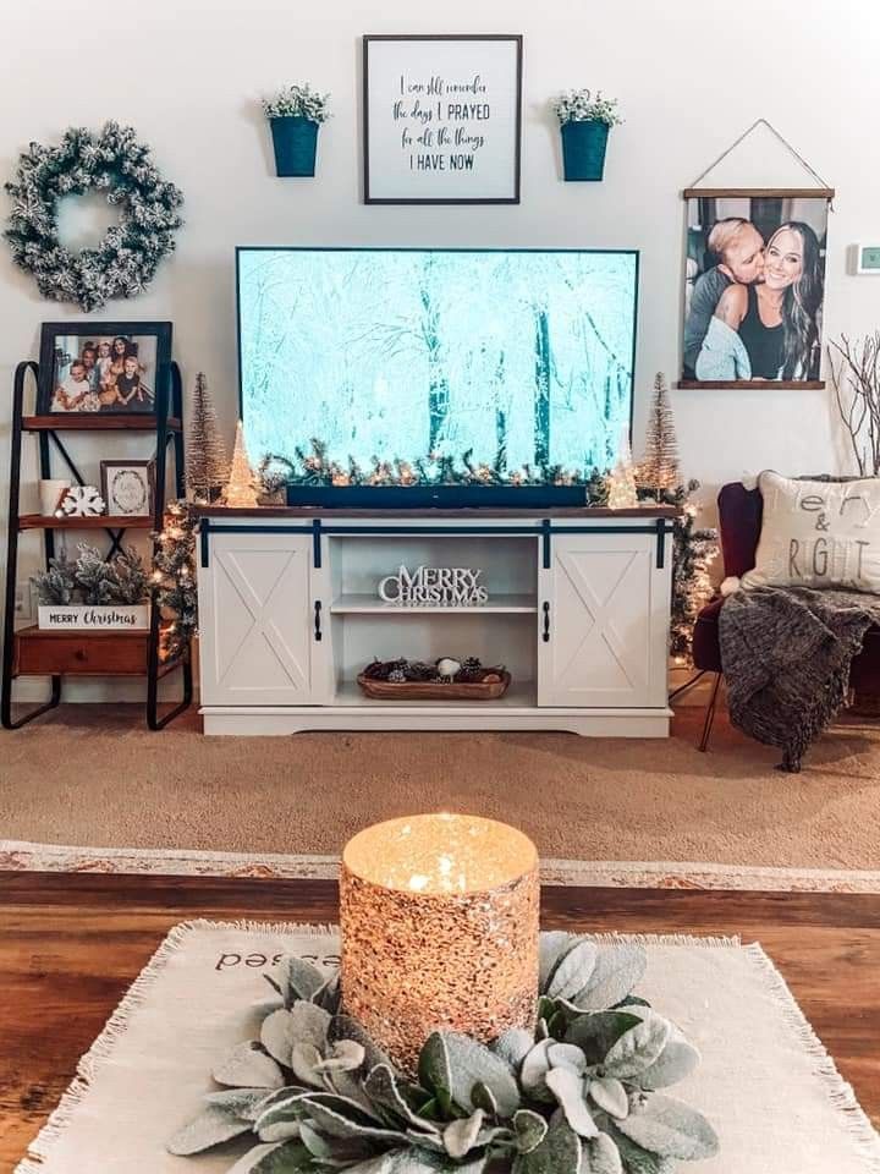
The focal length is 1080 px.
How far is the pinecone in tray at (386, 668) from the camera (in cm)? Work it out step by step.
Endpoints: (359, 676), (406, 679)
True size: about 16.5 cm
Apparent size = sqrt((406 - 359)^2 + (679 - 676)^2) = 47 px
Depth = focal length * true size / apparent size = 1080 * 16.5 / 47 = 379.1 cm
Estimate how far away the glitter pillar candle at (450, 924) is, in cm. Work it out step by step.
Endpoints: (414, 815), (414, 1067)
True size: about 15.7 cm
Apparent size = 1067 - 815 = 252 px
Depth = focal length * true size / apparent size = 1080 * 15.7 / 252 = 67.3 cm
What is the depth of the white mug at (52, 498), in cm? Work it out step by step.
Endpoints: (54, 479), (54, 516)
True size: about 13.2 cm
Apparent size = 516 - 479 = 37 px
Depth = focal length * true size / apparent size = 1080 * 13.2 / 37 = 385.3 cm
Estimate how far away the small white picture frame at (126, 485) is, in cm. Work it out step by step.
Endpoints: (126, 459), (126, 516)
True size: about 20.8 cm
Apparent size = 516 - 459 = 57 px
Depth = focal length * true size / apparent size = 1080 * 20.8 / 57 = 394.1 cm
